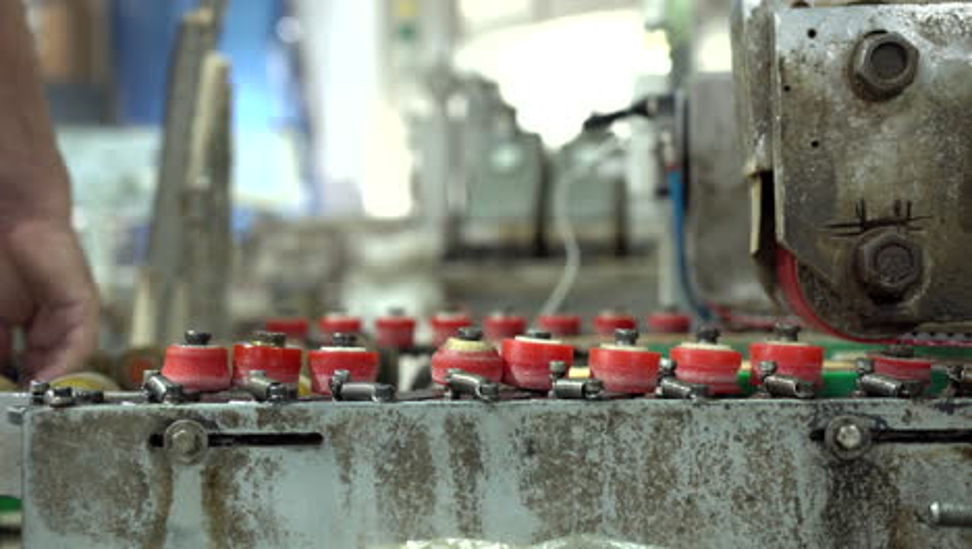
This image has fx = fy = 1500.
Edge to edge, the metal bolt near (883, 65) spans 4 cm.
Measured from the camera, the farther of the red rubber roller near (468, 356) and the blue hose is the blue hose.
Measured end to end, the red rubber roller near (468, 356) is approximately 4 cm.
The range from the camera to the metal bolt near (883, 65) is 95 cm.
